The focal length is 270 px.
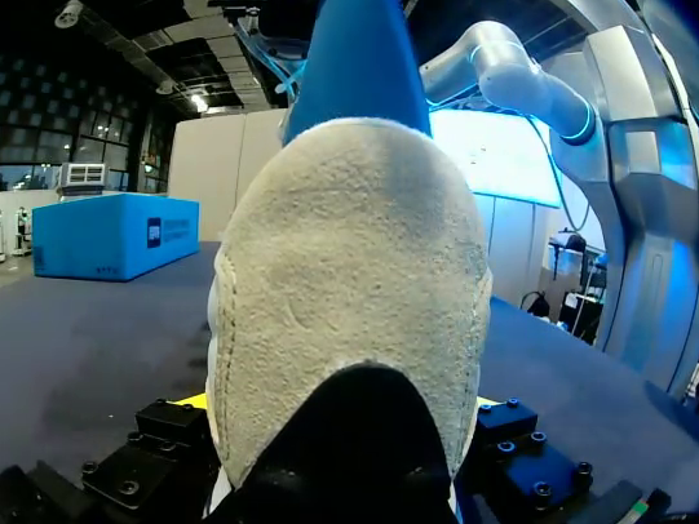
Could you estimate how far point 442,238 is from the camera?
0.062 meters

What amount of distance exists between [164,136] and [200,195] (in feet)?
13.918

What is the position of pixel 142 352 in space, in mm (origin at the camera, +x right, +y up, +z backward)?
(-160, -67, -158)

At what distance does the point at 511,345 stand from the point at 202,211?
268.3 cm

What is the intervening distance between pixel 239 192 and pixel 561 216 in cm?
330.8

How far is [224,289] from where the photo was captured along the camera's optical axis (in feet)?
0.192

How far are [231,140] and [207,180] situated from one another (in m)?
0.448

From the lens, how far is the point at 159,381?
0.433 feet

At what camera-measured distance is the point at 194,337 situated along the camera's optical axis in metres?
0.202

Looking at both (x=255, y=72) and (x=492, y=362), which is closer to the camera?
(x=492, y=362)

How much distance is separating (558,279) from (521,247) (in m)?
0.565

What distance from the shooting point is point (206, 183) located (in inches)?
90.10

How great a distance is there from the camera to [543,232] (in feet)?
7.805

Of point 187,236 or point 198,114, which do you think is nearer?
point 187,236

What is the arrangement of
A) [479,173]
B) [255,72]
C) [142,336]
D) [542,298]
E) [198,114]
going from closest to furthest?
[142,336] < [479,173] < [542,298] < [255,72] < [198,114]

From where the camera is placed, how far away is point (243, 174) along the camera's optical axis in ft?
7.521

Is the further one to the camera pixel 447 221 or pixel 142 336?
pixel 142 336

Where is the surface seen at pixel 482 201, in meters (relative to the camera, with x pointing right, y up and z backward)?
(1.218, 0.568, -2.260)

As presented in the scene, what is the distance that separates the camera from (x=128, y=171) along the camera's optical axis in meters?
4.347

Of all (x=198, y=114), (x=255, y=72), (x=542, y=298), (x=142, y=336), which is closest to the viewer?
(x=142, y=336)

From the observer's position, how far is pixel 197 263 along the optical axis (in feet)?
1.684

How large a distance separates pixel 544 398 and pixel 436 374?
0.172 m

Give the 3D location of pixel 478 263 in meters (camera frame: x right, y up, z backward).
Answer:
(0.033, 0.000, -0.064)
